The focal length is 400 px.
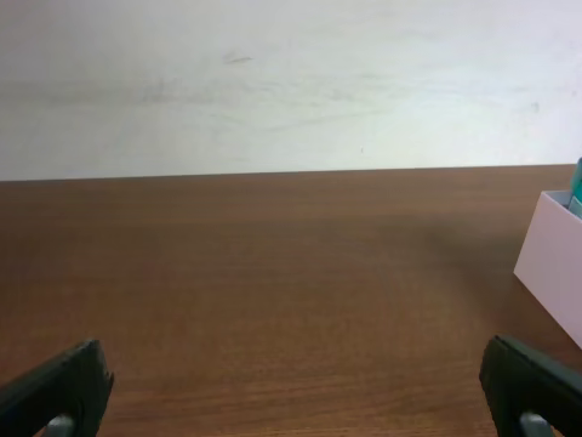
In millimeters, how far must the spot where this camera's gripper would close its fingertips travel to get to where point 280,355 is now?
230

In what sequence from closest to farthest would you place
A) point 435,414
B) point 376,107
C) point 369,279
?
point 435,414 < point 369,279 < point 376,107

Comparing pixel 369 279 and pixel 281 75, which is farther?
pixel 281 75

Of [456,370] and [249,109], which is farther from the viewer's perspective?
[249,109]

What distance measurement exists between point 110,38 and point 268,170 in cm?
28.4

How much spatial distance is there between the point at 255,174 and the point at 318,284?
0.292m

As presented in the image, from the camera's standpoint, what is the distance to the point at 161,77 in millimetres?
559

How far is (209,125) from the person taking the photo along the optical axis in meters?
0.595

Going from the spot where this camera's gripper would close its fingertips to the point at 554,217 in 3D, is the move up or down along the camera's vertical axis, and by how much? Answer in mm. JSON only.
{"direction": "up", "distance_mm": 34}

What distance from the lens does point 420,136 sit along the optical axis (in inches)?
24.18

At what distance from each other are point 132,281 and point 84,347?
1.096ft

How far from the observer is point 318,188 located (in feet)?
1.891

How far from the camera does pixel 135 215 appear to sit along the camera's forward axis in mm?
517

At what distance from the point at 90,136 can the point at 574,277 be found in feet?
2.061

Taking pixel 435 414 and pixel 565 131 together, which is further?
pixel 565 131

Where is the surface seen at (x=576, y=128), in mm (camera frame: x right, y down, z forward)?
(458, -145, 615)

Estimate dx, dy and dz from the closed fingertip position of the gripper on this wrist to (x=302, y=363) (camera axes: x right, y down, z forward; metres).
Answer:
(0.008, 0.079, 0.210)

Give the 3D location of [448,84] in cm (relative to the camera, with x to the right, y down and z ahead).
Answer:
(23.3, -19.8, 57.6)

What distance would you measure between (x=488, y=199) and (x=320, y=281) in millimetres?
298

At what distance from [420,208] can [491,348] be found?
0.445m

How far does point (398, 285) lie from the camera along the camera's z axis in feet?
1.253

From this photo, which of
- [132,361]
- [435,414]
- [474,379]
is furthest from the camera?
[132,361]

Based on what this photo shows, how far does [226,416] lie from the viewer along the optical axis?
0.267 m

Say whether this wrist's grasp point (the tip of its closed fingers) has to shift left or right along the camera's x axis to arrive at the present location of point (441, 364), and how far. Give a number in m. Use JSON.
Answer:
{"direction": "right", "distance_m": 0.116}

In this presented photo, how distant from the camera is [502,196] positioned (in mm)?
546

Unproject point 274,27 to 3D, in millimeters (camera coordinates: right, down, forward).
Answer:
(-22, -259, 532)

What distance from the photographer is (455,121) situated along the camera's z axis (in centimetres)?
60.4
